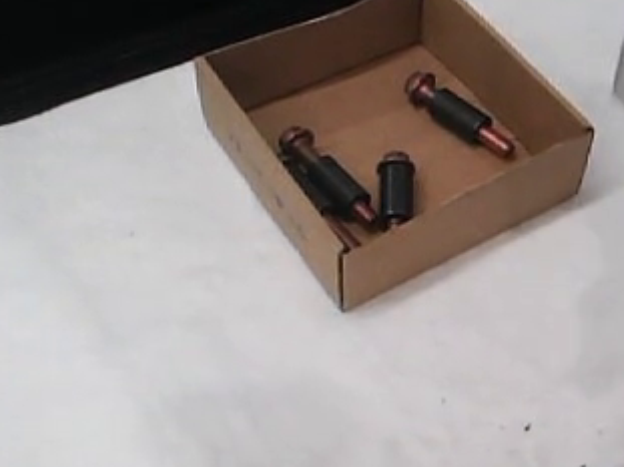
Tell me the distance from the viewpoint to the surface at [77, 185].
535 millimeters from the camera.
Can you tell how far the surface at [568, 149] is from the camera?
It's 480 millimeters away.
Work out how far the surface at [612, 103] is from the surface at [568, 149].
Looks like 100 millimeters.
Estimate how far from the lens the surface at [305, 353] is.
Looks like 464 millimeters.
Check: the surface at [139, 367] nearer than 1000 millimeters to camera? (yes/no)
Yes
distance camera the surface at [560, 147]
The surface at [560, 147] sits about 476 millimeters away.
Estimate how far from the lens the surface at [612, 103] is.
Roughly 561 millimeters.
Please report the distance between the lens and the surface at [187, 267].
Depth: 499 millimeters.
